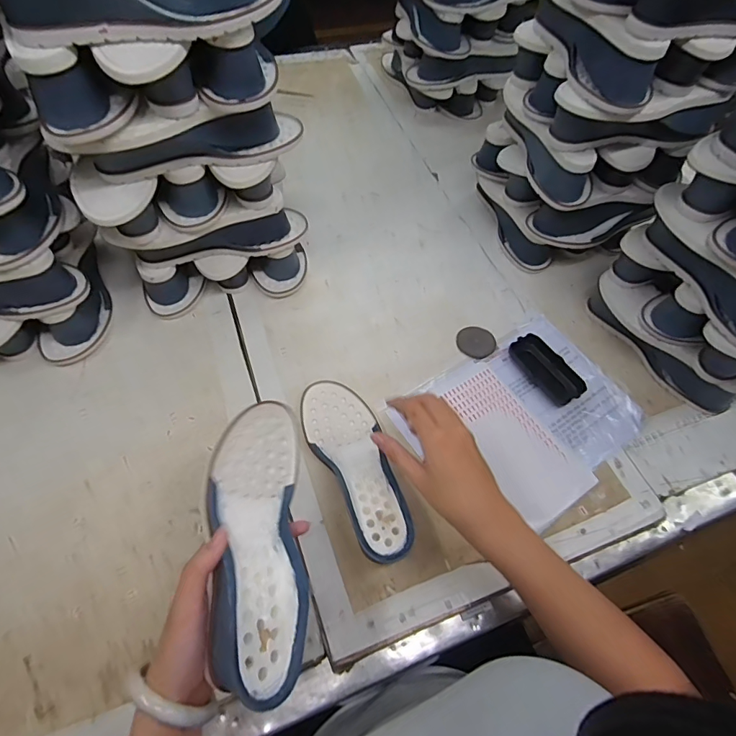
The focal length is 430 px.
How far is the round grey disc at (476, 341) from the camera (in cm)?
64.3
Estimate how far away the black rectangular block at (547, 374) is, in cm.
61.2
